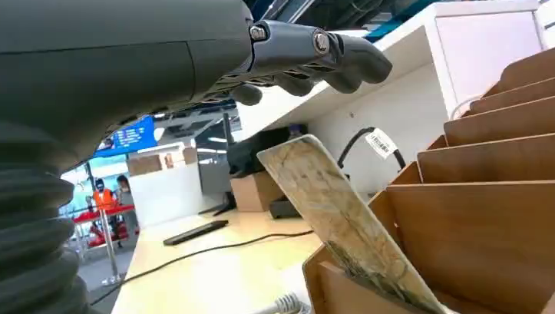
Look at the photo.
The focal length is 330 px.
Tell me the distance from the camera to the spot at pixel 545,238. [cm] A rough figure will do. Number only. 10
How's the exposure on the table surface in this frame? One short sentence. The tabletop is very bright and looks partly overexposed.
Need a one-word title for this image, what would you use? Workstation
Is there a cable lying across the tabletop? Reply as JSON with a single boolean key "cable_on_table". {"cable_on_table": true}
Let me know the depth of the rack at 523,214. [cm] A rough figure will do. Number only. 10
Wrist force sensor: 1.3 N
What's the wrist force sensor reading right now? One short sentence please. The wrist force sensor reads 1.3 N.
